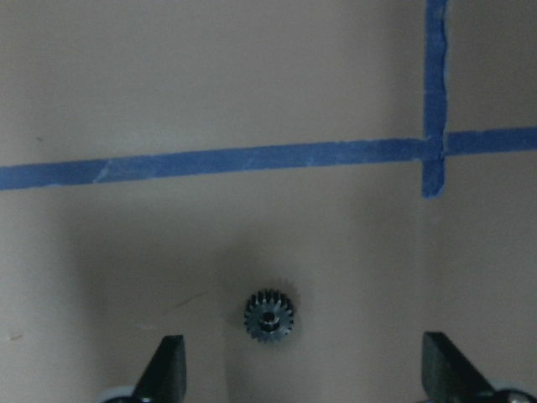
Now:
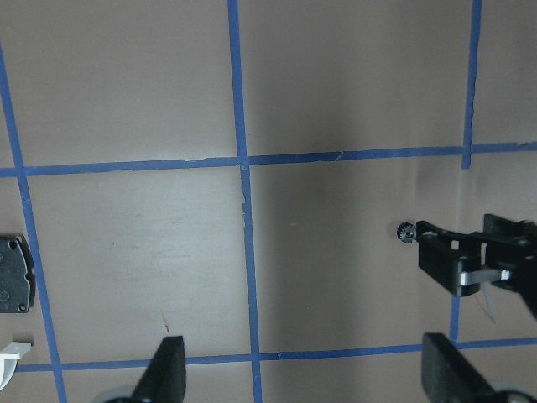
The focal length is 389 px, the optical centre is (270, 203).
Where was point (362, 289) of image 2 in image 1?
out of view
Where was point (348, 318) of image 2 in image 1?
out of view
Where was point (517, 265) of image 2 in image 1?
on the gripper
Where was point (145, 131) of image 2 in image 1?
out of view
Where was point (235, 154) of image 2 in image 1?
out of view
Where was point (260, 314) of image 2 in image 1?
out of view
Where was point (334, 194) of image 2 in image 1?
[108, 264]
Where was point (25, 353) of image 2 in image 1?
out of view
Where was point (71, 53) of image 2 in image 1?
out of view
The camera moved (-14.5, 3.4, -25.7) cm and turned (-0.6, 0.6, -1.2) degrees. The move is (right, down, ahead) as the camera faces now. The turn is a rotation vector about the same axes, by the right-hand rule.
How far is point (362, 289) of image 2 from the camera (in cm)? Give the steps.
Match in image 1: out of view, so can't triangulate
Depth ≈ 45.6 cm
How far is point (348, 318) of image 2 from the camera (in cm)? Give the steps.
Match in image 1: out of view, so can't triangulate
Depth ≈ 46.4 cm
